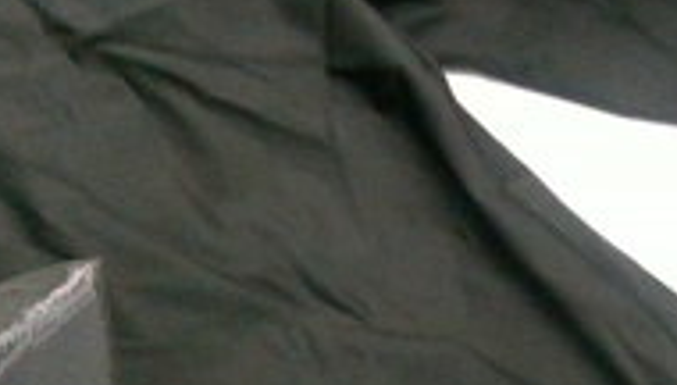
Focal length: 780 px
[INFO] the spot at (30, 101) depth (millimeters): 221
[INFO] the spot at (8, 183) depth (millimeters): 205
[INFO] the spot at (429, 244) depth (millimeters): 201
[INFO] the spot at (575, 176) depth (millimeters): 217
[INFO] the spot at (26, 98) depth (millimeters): 222
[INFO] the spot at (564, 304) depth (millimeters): 191
